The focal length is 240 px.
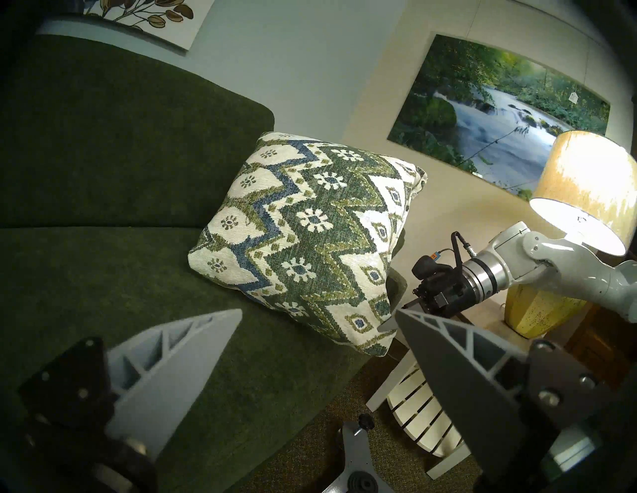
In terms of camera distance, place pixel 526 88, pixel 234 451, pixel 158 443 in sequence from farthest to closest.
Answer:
pixel 526 88 > pixel 234 451 > pixel 158 443

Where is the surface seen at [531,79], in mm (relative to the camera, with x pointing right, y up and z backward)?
(1209, 955, -1031)

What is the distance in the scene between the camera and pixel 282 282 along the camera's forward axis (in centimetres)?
39.3

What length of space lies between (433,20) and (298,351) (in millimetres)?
2092

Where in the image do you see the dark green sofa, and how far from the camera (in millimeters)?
(86, 259), 370 millimeters

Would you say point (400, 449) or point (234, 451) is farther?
point (400, 449)

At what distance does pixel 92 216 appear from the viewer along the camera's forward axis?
470 mm

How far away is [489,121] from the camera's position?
1220mm

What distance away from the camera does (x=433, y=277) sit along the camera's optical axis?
406mm

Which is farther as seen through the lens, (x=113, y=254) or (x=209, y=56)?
(x=209, y=56)

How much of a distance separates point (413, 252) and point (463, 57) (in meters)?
1.275

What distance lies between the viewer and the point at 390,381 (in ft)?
3.154

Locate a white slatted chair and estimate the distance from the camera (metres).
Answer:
(424, 412), 0.947 metres

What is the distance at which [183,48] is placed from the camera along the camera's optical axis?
75.2 cm

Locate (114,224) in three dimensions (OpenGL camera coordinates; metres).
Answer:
(-0.489, 0.057, -0.517)

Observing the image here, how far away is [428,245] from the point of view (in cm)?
148.5

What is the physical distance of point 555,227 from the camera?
3.515 feet

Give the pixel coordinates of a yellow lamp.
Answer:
(583,192)

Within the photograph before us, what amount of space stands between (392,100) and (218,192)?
142.2 centimetres

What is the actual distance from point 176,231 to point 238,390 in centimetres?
46.2

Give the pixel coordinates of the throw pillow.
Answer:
(302, 240)
